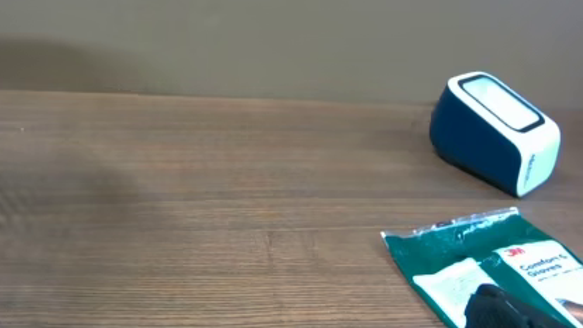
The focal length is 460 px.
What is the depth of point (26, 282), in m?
0.322
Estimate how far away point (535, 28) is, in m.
0.613
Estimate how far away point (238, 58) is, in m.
0.606
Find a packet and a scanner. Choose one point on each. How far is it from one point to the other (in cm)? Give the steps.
Packet: at (523, 278), depth: about 33.1 cm
Scanner: at (493, 133), depth: about 45.1 cm
Gap in the image plane: about 12.1 cm
Depth gap = 45.1 - 33.1 = 12.0 cm
Total distance = sqrt(gap in the image plane^2 + depth gap^2) = sqrt(12.1^2 + 12.0^2) = 17.0 cm
